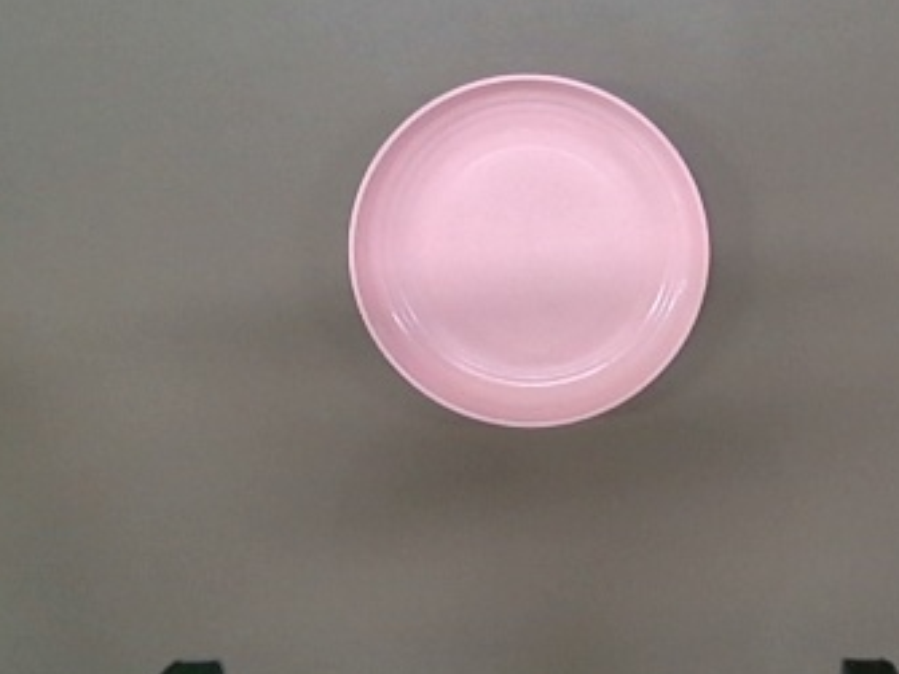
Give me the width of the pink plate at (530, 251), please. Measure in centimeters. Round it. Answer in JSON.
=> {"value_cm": 20}
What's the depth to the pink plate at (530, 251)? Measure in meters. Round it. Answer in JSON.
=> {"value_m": 0.59}
